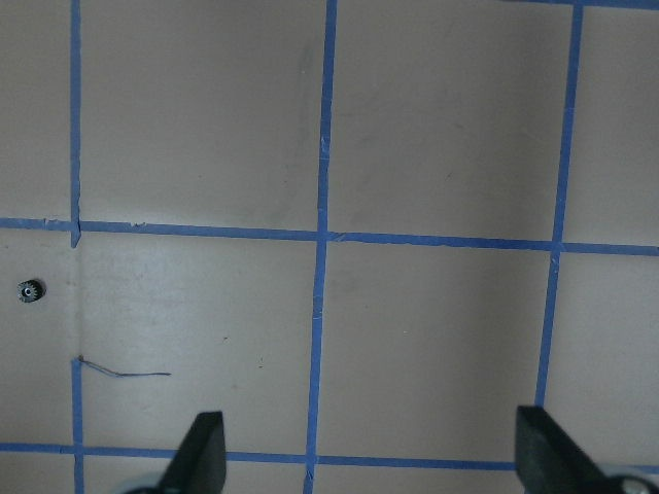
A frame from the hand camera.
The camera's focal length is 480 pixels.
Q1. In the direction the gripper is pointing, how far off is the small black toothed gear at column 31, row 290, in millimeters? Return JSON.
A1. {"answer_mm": 317}

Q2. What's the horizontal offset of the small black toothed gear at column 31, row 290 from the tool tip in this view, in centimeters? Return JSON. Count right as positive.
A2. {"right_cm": -31.4}

